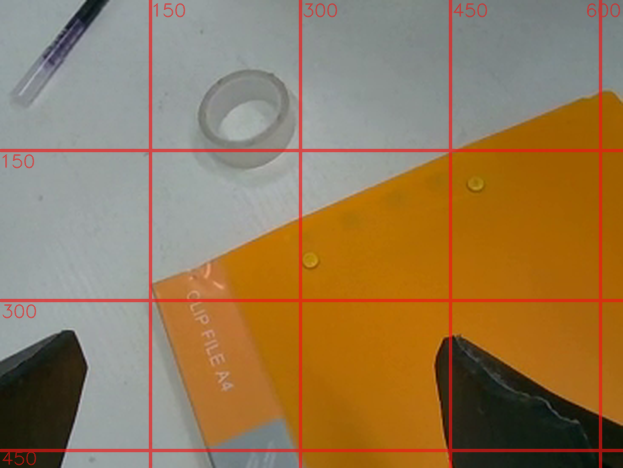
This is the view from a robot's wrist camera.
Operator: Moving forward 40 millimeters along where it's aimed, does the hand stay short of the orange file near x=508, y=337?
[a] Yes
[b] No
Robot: a
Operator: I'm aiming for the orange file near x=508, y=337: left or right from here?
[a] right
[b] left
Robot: a
